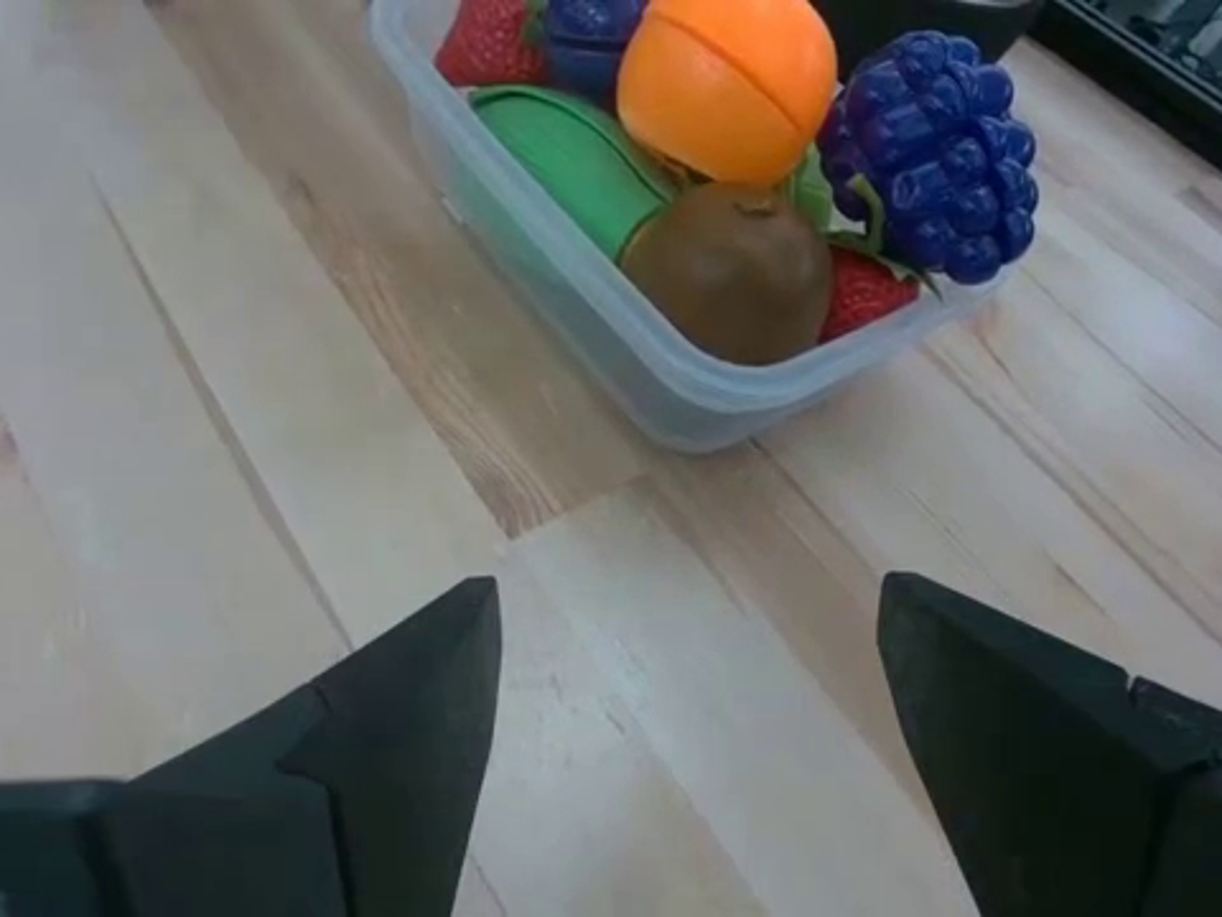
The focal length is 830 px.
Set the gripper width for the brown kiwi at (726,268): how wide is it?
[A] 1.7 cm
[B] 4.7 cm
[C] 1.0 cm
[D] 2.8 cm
[B] 4.7 cm
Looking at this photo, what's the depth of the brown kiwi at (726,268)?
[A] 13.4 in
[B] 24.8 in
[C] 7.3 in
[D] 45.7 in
[C] 7.3 in
